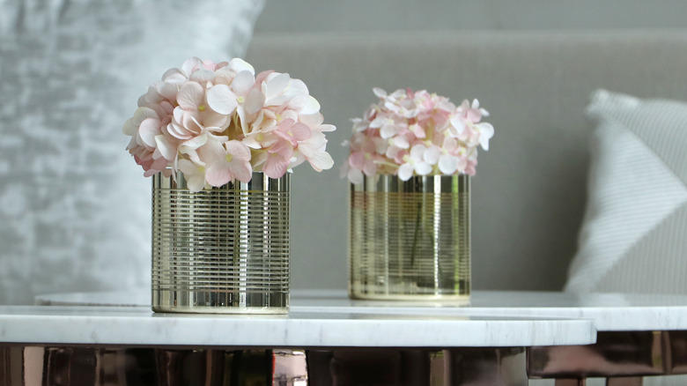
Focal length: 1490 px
distance from the gold ribbed tin can at (220, 246) to the flower arrangement in can at (226, 124) is roughly 9 centimetres
The gold ribbed tin can at (220, 246) is approximately 10 centimetres in width.
From where the picture was taken, the gold ribbed tin can at (220, 246) is about 107 centimetres away.
